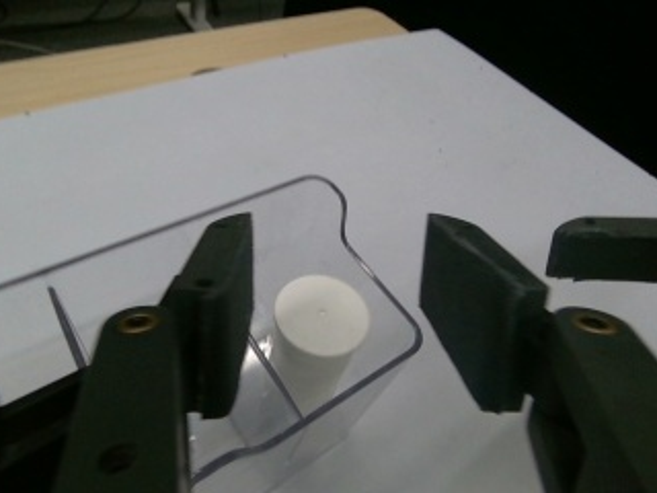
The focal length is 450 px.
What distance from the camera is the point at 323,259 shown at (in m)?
0.156

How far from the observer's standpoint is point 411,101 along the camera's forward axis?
0.370m

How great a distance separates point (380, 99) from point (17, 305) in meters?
0.313

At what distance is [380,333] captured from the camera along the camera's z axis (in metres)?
0.143

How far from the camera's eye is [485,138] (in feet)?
1.173

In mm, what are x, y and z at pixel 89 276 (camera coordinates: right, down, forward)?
(-63, 8, 113)

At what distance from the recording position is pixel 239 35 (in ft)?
1.378

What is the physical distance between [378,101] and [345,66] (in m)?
0.051

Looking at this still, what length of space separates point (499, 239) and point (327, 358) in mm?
207

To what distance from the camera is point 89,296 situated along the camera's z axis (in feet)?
0.385

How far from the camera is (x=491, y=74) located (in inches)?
16.79

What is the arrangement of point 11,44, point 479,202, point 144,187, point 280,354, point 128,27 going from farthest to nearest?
point 128,27 → point 11,44 → point 479,202 → point 144,187 → point 280,354

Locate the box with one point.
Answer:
(366, 298)

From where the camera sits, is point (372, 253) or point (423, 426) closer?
point (423, 426)

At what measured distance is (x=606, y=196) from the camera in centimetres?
34.1

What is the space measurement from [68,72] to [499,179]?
1.117 ft

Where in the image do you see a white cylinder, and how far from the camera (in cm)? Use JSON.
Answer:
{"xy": [319, 327], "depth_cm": 12.2}

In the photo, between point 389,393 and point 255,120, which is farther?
point 255,120

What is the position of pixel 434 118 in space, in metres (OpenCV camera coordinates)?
(0.084, -0.103, 0.361)
